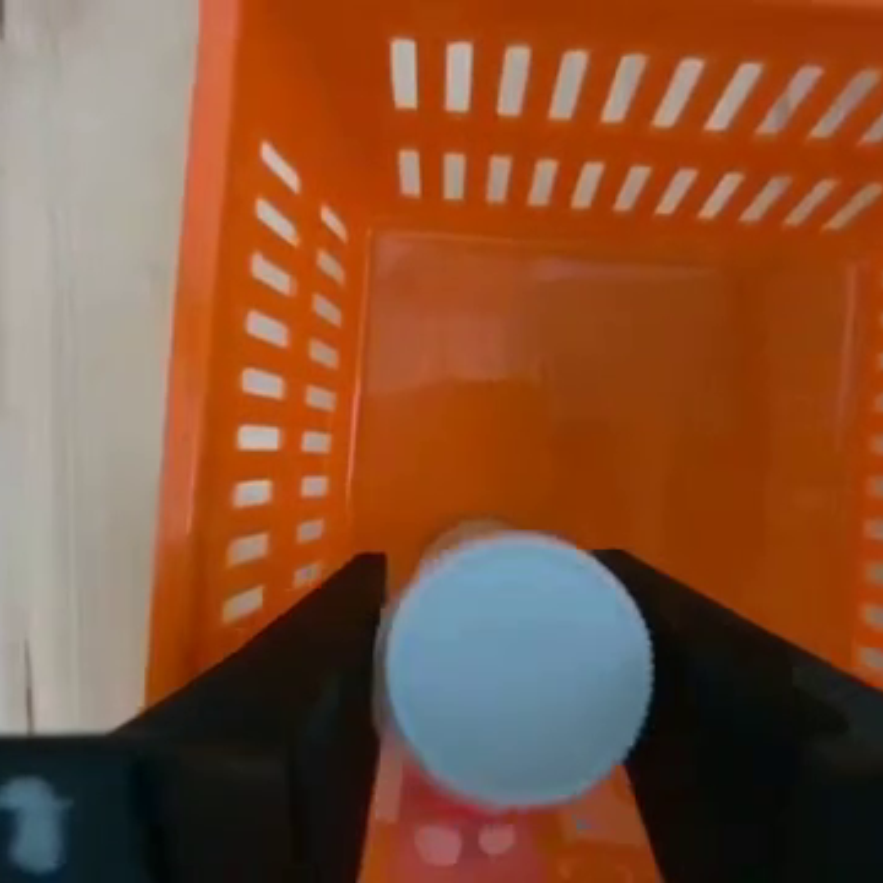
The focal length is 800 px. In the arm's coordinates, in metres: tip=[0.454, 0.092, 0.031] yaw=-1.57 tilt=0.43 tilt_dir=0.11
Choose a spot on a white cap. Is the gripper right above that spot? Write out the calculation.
White cap: at (513, 670)
Where the gripper would land: (498, 588)
Gap right in the image ~ 0.000 m
Gap up in the image ~ -0.005 m
Image right, in the arm's axes = (cos(yaw), sin(yaw)) = (cos(-1.57), sin(-1.57)) = (0.001, -1.000)
Image up, in the arm's axes = (-sin(yaw), cos(yaw)) = (1.000, 0.001)
Move = gap right * image right + gap up * image up = 0.000 * (0.001, -1.000) + (-0.005) * (1.000, 0.001) = (-0.005, 0.000) m
Target = tip + move = (0.454, 0.092) + (-0.005, 0.000) = (0.449, 0.092) m
Length of the move = sqrt((-0.005)**2 + 0.000**2) = 0.005 m
Lined up (within 0.02 m)? 0.005 < 0.02, so yes
